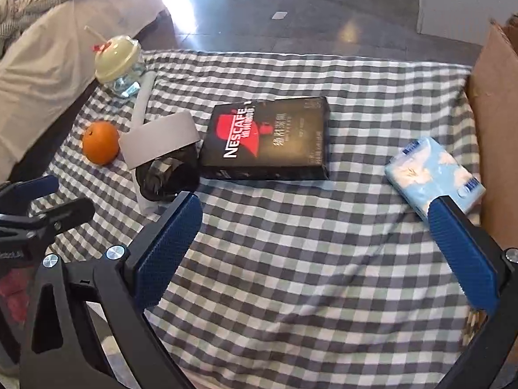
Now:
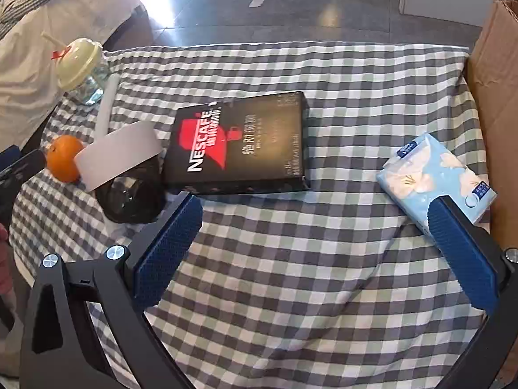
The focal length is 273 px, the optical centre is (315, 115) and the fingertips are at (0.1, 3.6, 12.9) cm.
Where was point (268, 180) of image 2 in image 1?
[294, 168]
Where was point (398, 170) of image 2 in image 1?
[402, 164]
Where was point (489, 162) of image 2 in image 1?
[482, 163]
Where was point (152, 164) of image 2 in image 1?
[190, 149]
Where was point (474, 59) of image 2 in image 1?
[474, 76]
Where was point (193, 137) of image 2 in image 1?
[229, 129]
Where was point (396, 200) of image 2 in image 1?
[400, 190]
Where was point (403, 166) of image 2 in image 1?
[406, 161]
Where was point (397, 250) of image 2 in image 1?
[399, 233]
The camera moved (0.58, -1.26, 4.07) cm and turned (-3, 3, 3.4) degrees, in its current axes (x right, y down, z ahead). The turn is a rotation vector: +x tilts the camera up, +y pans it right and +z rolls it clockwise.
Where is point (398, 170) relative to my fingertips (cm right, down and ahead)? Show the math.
Same point in image 1: (402, 164)
Lens distortion: small
Without the rotation = (402, 164) rotated by (3, -3, -3.4) degrees = (388, 144)
Parallax in y = 144 − 170 = -26 px
Pixels from centre = 144 − 115 = 29 px
Depth = (focal length × move down − pixels from centre × move ahead) ÷ parallax = (273 × (-1.26) − 29 × 4.07) ÷ (-26) = (-343.98 − 118.03) ÷ (-26) = -462.01 ÷ (-26) = 17.8 cm
Right of the camera ≈ 5.7 cm
Down from the camera ≈ 3.7 cm
Offset = (right, down, depth) − fingertips = (5.7, 3.7, 17.8) − (0.1, 3.6, 12.9) = (5.6, 0.1, 4.9) cm
Between the fingers? no
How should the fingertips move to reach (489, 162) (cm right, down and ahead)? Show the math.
Same point in image 1: (482, 163)
Lens distortion: significant, but it mostly cancels in the depth
Without the rotation = (482, 163) rotated by (3, -3, -3.4) degrees = (464, 138)
Parallax in x = 464 − 489 = -25 px
Pixels from centre = 464 − 315 = 149 px
Depth = (focal length × move right − pixels from centre × move ahead) ÷ parallax = (273 × 0.58 − 149 × 4.07) ÷ (-25) = (158.34 − 606.43) ÷ (-25) = -448.09 ÷ (-25) = 17.9 cm
Right of the camera ≈ 13.5 cm
Down from the camera ≈ 3.6 cm
Offset = (right, down, depth) − fingertips = (13.5, 3.6, 17.9) − (0.1, 3.6, 12.9) = (13.4, 0.0, 5.0) cm
Between the fingers? no
